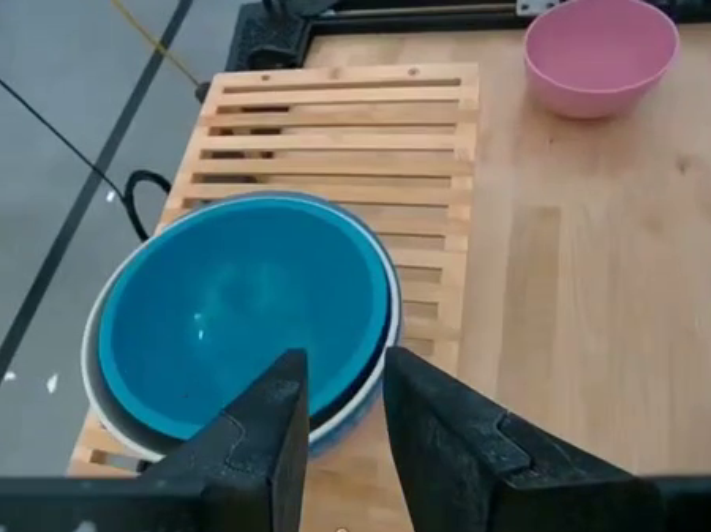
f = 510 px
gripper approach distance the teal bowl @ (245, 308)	19.5 cm
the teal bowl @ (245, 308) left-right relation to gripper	left
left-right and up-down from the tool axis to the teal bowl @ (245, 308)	left: 4.7 cm; down: 6.3 cm
